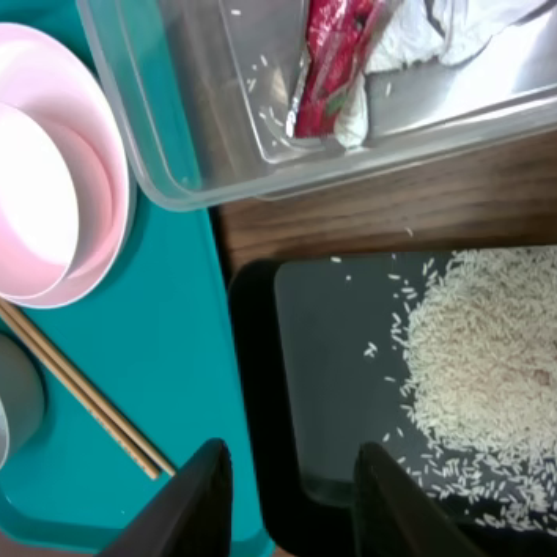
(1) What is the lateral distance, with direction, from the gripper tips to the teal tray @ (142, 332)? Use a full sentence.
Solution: The horizontal offset in the image from the tool tip to the teal tray @ (142, 332) is 4.1 in to the left.
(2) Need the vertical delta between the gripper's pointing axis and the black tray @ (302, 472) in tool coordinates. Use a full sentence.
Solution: The up/down move of the end effector in its own frame that lines it up with the black tray @ (302, 472) is 7.2 in down.
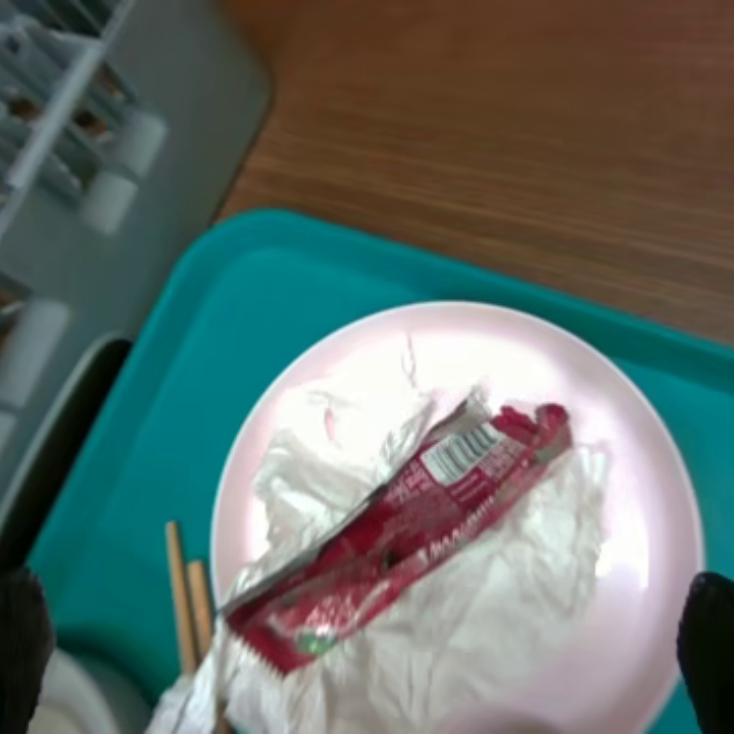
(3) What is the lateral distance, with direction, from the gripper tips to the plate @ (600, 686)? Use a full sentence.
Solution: The horizontal offset in the image from the tool tip to the plate @ (600, 686) is 3.3 in to the right.
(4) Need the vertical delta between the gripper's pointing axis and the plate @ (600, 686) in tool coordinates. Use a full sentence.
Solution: The up/down move of the end effector in its own frame that lines it up with the plate @ (600, 686) is 5.1 in down.
